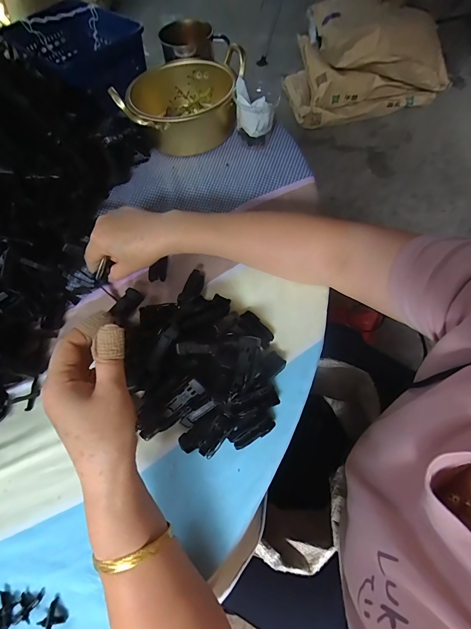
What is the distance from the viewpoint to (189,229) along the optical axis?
1.133 ft

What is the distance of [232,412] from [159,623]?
0.160 meters

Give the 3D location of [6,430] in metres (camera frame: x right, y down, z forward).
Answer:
(-0.241, 0.122, 0.332)

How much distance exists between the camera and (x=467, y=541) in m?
0.173

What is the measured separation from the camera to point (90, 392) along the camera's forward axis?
0.746 ft

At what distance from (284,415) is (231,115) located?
46.4cm

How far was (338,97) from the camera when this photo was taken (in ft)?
6.055

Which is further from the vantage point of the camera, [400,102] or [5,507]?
[400,102]

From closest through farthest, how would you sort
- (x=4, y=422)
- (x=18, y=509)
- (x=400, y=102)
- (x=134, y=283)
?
(x=18, y=509), (x=4, y=422), (x=134, y=283), (x=400, y=102)

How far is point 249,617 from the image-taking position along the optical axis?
1.599 ft

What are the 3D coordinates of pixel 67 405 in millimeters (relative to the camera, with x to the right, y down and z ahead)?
(-115, 62, 217)

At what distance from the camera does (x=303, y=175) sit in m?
0.500

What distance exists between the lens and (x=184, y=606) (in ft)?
0.721

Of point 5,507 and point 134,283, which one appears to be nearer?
point 5,507

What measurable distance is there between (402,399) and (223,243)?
28.5cm

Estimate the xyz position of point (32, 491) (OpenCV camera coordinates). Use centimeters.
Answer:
(-19.6, 17.0, 30.5)

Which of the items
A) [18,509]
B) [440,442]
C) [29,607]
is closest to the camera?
[440,442]

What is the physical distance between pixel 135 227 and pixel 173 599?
322mm

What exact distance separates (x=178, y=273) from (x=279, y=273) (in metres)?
0.133

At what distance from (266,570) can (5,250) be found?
52.0 centimetres

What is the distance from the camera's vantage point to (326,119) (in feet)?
6.090

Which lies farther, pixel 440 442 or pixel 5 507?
pixel 5 507

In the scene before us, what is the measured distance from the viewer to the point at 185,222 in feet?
1.132
